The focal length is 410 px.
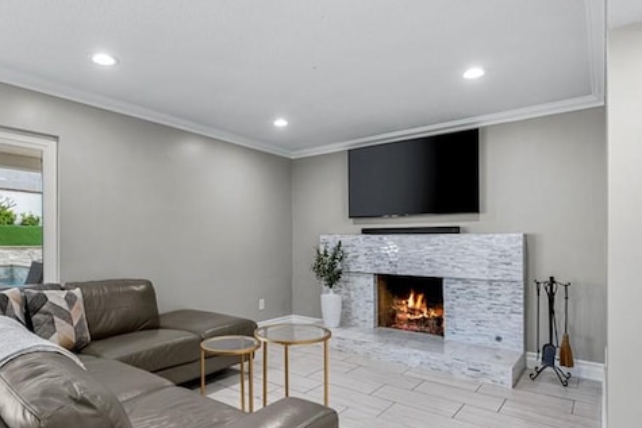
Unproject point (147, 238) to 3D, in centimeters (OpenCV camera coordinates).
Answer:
(-172, 24, 389)

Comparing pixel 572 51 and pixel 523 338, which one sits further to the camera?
pixel 523 338

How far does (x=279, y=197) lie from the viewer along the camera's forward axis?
5.65 meters

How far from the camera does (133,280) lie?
3.50m

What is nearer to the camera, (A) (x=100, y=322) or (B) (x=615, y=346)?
(B) (x=615, y=346)

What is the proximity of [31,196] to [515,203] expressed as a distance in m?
4.43

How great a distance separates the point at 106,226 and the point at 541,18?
3554 mm

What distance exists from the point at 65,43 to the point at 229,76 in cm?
113

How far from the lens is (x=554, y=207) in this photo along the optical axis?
410 centimetres

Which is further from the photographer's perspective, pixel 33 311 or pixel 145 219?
pixel 145 219

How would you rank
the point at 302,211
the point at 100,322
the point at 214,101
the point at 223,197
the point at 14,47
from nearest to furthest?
the point at 14,47
the point at 100,322
the point at 214,101
the point at 223,197
the point at 302,211

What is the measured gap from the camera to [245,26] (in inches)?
97.1

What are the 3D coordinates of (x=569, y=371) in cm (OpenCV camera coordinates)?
(220, 143, 384)

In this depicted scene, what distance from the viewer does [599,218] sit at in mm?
3893

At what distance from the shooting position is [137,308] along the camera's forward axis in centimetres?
333

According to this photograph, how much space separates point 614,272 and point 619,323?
0.25 metres

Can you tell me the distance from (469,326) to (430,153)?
1.89m

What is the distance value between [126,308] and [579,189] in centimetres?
415

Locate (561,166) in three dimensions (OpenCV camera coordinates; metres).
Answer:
(2.20, -0.42, 4.10)

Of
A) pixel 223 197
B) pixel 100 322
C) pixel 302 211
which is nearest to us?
pixel 100 322

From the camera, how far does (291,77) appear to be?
10.7 feet

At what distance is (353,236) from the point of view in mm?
5057

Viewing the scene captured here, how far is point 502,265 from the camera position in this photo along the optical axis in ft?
13.5
